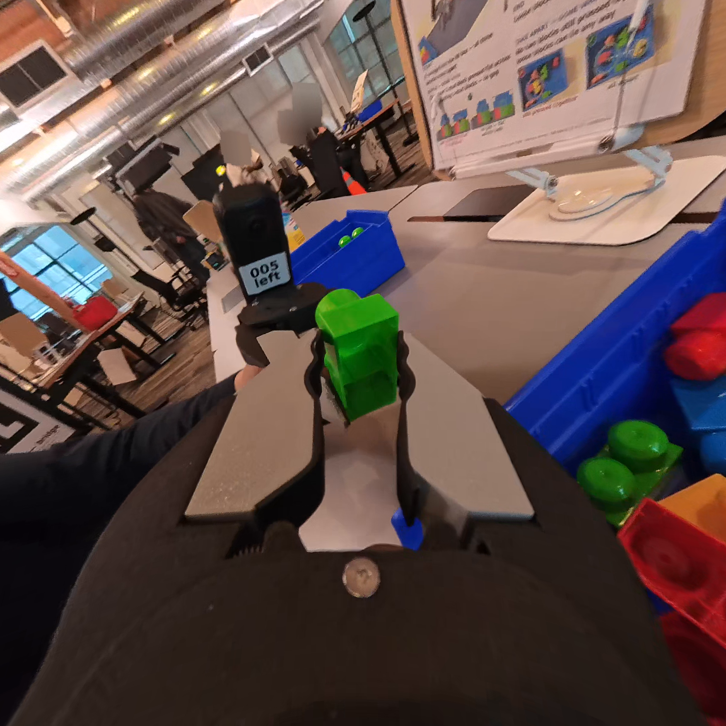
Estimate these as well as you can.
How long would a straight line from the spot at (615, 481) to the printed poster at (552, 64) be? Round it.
Roughly 36 centimetres in a straight line.
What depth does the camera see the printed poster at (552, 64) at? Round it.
Depth: 28 centimetres.
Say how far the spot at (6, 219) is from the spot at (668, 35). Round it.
About 691 centimetres apart.
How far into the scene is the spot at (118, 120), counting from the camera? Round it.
448 centimetres, roughly.
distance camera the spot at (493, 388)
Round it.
About 31 centimetres from the camera.
